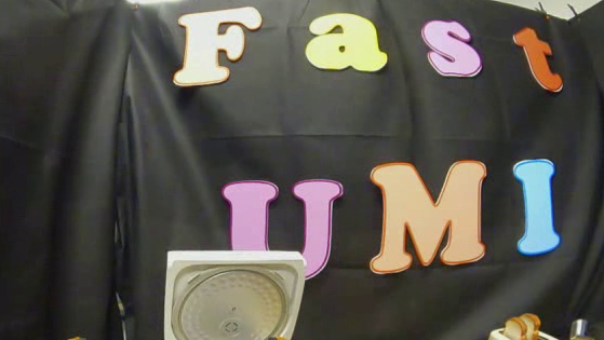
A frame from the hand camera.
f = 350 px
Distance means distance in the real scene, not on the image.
(1) How far is point [330, 151] located from point [240, 136]? Tell me briefly.
Solution: Straight line: 24.9 centimeters.
(2) Compute the depth of point [17, 152] in camera coordinates. Tell me briefly.
Solution: I'd estimate 45.3 centimeters.
(3) Is the distance from the camera to point [42, 149] smaller than the distance from the camera to point [300, 80]?
Solution: yes
(4) I'd like the distance from the camera to point [330, 151]. Tell me briefly.
Solution: Close to 90.9 centimeters.
(5) What distance is point [240, 136] from the camera at? Tell me briefly.
Solution: Maybe 93.4 centimeters.
(6) What's the z-distance of point [404, 46] from the camera? Tell me briefly.
Solution: That's 97.9 centimeters.
